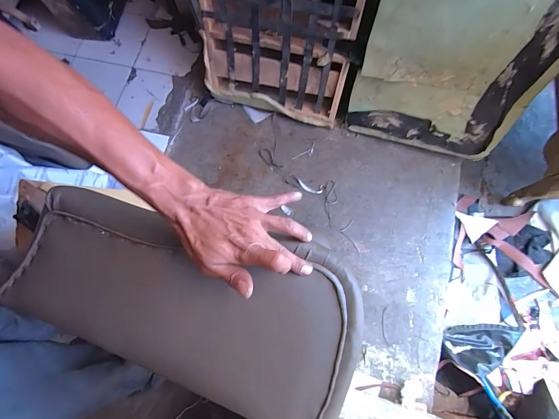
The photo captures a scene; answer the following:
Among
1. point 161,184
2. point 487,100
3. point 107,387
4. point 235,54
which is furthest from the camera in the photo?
point 235,54

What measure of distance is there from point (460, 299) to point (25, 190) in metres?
1.39

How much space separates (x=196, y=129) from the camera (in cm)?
124.8

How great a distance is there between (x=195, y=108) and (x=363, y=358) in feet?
3.93

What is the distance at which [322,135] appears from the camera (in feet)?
4.00

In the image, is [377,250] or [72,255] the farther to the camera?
[377,250]

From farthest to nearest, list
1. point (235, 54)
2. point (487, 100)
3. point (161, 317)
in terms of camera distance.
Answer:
1. point (235, 54)
2. point (487, 100)
3. point (161, 317)

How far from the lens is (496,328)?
1.10 meters

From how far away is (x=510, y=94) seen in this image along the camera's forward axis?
3.067 ft

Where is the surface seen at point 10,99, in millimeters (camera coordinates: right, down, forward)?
(-237, -97, 253)

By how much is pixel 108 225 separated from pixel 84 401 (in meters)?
0.38

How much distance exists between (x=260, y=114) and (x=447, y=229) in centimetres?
89.6

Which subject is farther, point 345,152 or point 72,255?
point 345,152

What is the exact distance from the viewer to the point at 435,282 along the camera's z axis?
41.49 inches

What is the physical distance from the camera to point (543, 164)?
1257 mm

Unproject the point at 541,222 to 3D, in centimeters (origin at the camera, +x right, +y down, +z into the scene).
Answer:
(109.2, 5.4, 119.5)

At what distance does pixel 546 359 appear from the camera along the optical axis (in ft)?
3.54

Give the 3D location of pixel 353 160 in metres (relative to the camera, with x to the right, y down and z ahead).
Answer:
(0.308, -0.202, 1.190)

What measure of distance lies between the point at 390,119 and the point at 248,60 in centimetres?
59.5

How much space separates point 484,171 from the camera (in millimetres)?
1301

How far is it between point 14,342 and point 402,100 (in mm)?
1251

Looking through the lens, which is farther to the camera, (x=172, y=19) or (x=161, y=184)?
(x=172, y=19)

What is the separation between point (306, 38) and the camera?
1002 mm
